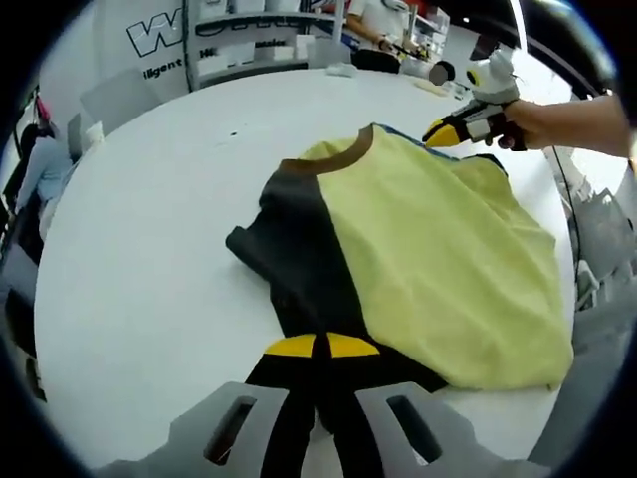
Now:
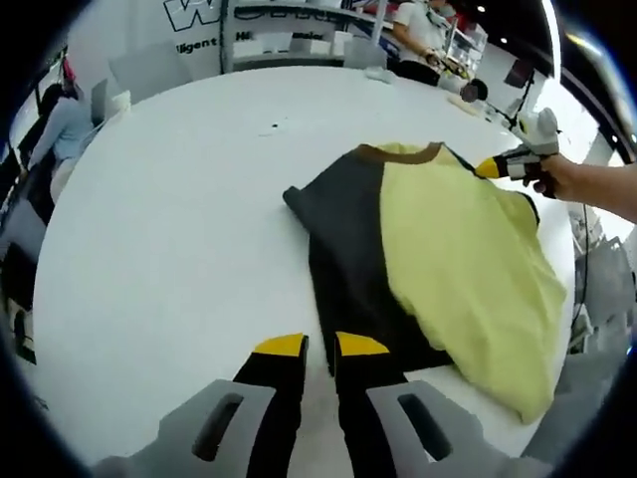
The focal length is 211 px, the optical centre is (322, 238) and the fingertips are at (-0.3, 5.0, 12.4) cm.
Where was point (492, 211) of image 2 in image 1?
[456, 187]
